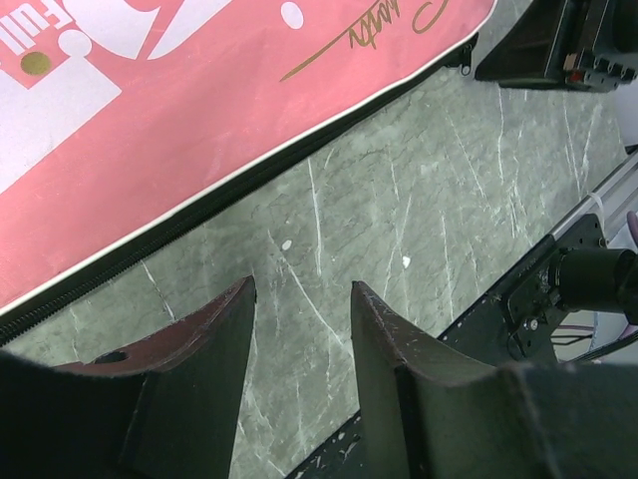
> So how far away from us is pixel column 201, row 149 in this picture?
20.7 centimeters.
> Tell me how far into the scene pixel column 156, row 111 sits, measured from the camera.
19.3 centimeters.
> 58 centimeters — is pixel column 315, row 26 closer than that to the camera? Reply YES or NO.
YES.
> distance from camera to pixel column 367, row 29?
26.5 centimeters.
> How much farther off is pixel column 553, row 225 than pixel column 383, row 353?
34.4 centimeters.
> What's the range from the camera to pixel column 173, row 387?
6.8 centimeters.
